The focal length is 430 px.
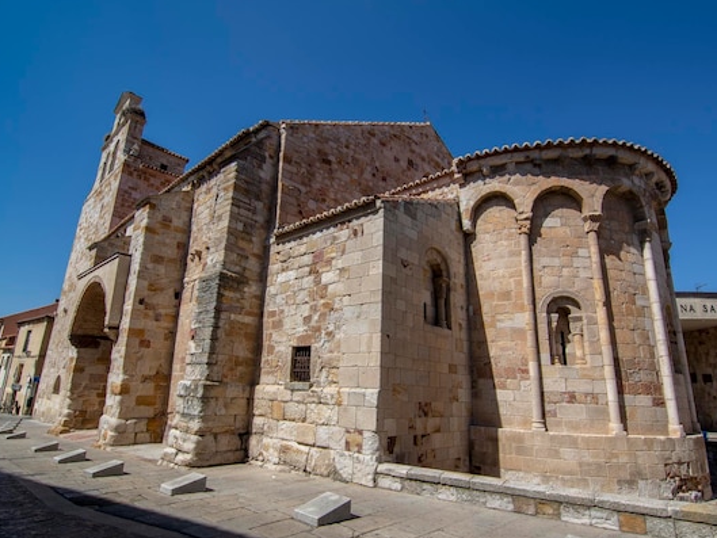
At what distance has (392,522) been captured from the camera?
183 inches

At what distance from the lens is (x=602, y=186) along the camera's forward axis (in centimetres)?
903

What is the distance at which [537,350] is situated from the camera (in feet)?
27.7

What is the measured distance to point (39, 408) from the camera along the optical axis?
57.9 ft

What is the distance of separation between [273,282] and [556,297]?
5.98 m

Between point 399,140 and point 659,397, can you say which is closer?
point 659,397

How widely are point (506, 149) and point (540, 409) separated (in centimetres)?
537

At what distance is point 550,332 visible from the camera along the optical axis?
8540mm

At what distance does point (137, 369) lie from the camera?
33.7 ft

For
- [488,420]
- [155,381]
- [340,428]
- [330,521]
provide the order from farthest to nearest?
[155,381] > [488,420] > [340,428] > [330,521]

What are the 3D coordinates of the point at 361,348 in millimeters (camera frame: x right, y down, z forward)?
(42, 1338, 7299)

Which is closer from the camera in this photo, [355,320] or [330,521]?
[330,521]

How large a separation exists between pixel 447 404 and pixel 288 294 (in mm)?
3921

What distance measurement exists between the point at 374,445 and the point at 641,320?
233 inches

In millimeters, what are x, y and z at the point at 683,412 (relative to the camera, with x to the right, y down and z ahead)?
(6268, 2765, 8446)

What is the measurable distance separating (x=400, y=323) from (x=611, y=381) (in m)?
4.05

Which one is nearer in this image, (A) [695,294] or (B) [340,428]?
(B) [340,428]

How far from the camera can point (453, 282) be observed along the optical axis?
9066 mm

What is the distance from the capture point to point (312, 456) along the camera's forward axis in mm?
7469

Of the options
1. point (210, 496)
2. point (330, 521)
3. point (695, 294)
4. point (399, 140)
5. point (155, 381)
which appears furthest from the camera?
point (695, 294)

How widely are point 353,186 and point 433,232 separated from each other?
4.70 m

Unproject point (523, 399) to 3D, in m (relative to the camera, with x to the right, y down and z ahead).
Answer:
(3.18, 2.50, 8.41)

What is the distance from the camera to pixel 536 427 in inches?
318
